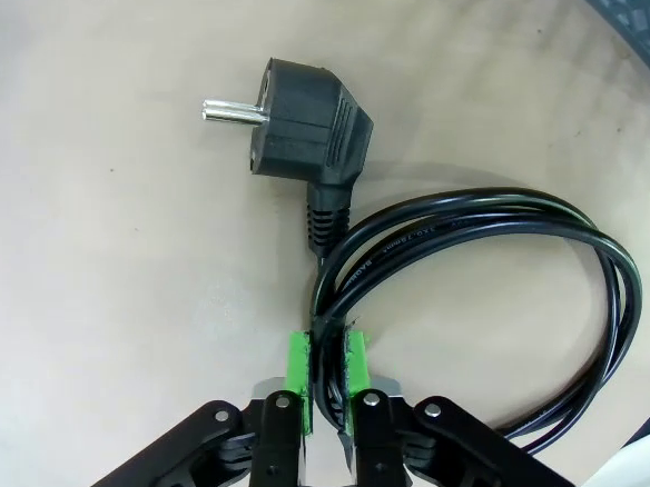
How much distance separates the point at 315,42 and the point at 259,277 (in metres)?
0.10

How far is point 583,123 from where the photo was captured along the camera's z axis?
0.459ft

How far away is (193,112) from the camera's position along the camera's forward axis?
143 millimetres

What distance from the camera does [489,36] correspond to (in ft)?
0.43

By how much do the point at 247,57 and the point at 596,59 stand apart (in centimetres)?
14.4

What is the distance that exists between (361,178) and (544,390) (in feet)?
0.48

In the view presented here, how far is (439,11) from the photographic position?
130 millimetres

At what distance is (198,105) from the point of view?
14.2cm

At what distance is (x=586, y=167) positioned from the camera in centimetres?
14.6

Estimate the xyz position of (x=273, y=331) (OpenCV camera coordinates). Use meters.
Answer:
(-0.022, 0.038, 0.171)

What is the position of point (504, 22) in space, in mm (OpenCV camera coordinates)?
(70, -86, 129)

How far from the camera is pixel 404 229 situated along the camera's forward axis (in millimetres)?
146

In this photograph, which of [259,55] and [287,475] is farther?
[259,55]

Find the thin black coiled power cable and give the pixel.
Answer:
(501, 225)

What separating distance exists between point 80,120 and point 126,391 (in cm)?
13.7

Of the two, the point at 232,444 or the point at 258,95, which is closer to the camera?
the point at 232,444

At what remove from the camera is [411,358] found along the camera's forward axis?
0.570 feet

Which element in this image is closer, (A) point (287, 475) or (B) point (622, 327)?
(A) point (287, 475)
